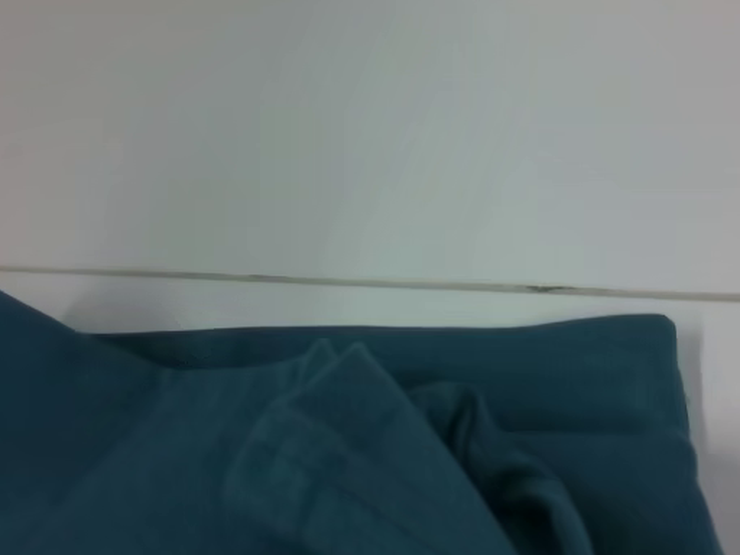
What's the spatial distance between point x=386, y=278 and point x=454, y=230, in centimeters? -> ~3.4 cm
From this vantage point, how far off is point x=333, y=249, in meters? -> Around 0.349 m.
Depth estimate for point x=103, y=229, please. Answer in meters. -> Estimated at 0.385 m.
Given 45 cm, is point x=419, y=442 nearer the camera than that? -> Yes
